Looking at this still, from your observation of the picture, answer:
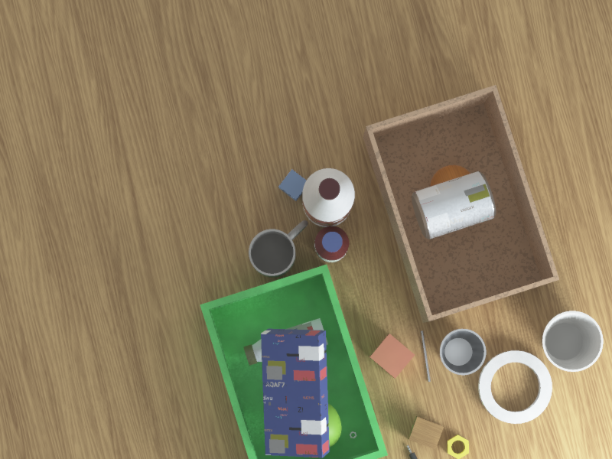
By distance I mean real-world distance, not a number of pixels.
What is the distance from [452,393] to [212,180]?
0.492 metres

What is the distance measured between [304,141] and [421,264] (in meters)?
0.261

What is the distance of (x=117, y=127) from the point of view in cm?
343.2

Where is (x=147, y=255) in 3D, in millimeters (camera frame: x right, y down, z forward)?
(-244, 41, 3421)

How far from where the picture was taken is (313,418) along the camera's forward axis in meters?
3.289

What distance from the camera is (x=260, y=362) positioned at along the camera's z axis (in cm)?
341.0

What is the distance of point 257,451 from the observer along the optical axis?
3.403m

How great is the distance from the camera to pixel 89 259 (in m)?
3.421

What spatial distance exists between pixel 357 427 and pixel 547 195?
460mm

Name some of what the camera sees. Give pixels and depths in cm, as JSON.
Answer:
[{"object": "nut", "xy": [463, 452], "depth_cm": 338.9}]

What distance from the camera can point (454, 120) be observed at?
11.252ft

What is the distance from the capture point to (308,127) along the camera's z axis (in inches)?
135.12

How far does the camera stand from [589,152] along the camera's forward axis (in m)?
3.430

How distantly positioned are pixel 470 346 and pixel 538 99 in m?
0.394

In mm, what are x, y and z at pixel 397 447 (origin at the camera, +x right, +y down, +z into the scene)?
(140, 333, 3406)
